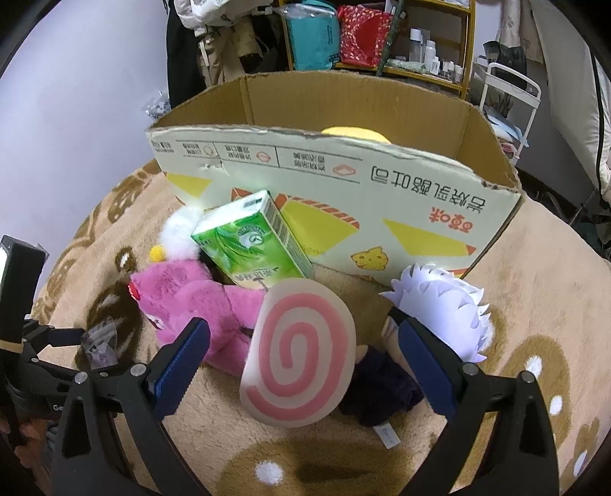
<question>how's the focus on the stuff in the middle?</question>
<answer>Mostly sharp and clear.</answer>
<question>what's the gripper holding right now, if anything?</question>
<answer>It doesn't appear to be holding anything, its jaws are open.</answer>
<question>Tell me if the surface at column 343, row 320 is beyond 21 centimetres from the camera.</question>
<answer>No</answer>
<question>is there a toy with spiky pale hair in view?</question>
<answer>Yes, there's one on the right, near the gripper finger.</answer>
